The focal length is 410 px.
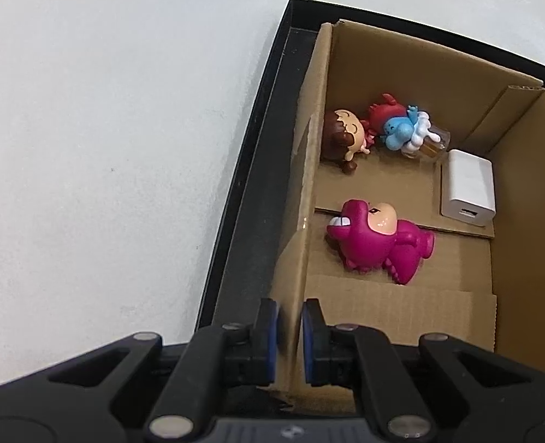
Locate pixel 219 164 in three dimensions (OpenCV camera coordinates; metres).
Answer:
(-0.038, -0.040, 0.287)

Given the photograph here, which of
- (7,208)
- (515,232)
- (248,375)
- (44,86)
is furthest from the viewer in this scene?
(44,86)

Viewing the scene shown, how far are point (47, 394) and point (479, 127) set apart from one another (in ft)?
0.92

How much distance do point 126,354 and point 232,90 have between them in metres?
0.26

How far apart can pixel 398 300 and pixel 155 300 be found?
15.0cm

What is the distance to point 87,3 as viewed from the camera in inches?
13.98

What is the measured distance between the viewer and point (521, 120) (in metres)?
0.23

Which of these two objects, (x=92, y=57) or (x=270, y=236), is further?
(x=92, y=57)

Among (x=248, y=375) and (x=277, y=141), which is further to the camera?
(x=277, y=141)

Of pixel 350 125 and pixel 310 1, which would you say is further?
pixel 310 1

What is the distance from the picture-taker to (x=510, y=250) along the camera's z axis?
228 mm

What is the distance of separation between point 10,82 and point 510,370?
42.2 cm

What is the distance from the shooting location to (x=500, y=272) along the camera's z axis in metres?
0.23

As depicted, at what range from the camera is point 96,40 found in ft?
1.10

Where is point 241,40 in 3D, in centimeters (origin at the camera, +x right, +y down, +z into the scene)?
(-2.8, -15.8, 33.4)

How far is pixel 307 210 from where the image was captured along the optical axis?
0.516 feet

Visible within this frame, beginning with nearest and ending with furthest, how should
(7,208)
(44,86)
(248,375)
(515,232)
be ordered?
(248,375)
(515,232)
(7,208)
(44,86)

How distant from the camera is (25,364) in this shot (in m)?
0.23

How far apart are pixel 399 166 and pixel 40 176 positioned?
0.27 metres

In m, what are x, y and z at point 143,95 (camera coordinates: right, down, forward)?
(-0.105, -0.101, 0.309)

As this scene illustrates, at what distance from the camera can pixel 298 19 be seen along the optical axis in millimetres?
341

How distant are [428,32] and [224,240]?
25.9cm

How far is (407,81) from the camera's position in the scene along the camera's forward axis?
0.773 ft
